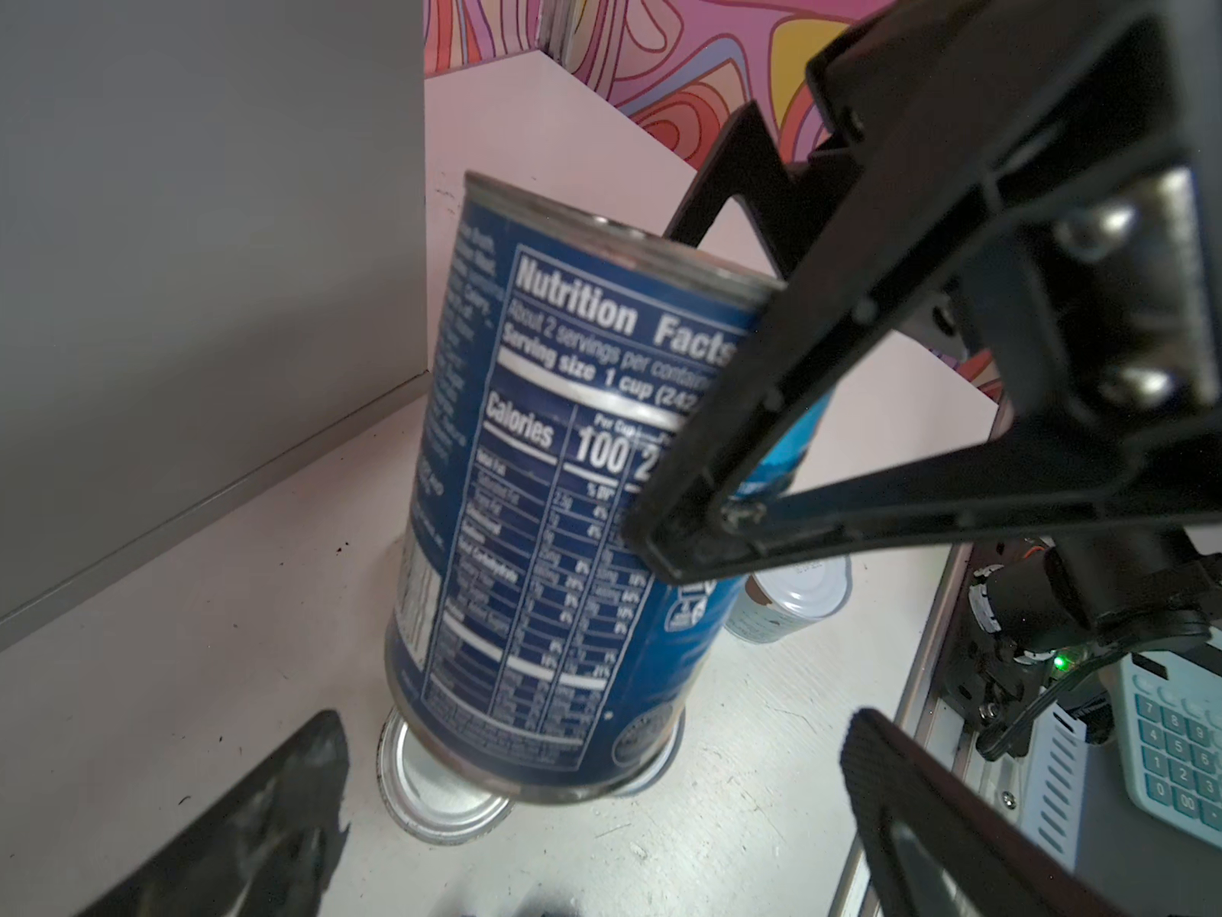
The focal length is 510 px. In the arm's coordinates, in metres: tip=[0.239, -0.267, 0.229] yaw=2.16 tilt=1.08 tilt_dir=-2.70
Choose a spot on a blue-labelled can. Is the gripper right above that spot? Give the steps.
Blue-labelled can: pixel (556, 476)
Going straight down, the gripper lands at: (571, 756)
Offset right in the picture ≈ -0.014 m
Offset up in the picture ≈ 0.033 m
Picture right, in the arm's axes = (cos(yaw), sin(yaw)) = (cos(2.16), sin(2.16)) = (-0.556, 0.831)
Picture up, in the arm's axes = (-sin(yaw), cos(yaw)) = (-0.831, -0.556)
Move = offset right × picture right + offset up × picture up = -0.014 × (-0.556, 0.831) + 0.033 × (-0.831, -0.556) = (-0.020, -0.030) m
New position = tip + move = (0.239, -0.267) + (-0.020, -0.030) = (0.219, -0.297) m
Length of the move = √((-0.020)² + (-0.030)²) = 0.036 m
Lined up (within 0.02 m)? 0.036 ≥ 0.02, so no
